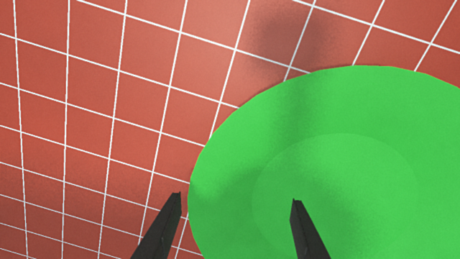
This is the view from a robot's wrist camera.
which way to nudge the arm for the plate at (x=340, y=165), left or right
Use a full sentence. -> Relative to my fingers, the plate at (x=340, y=165) is on my right.
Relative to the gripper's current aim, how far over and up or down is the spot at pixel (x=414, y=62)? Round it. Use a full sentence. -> Before approaching the spot at pixel (x=414, y=62), the arm must first move 8 cm right and 6 cm up.
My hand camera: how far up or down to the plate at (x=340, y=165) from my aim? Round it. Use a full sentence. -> In gripper coordinates, the vertical delta from the gripper's pointing axis to the plate at (x=340, y=165) is 1 cm up.
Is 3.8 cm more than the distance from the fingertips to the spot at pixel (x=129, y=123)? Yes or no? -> No.
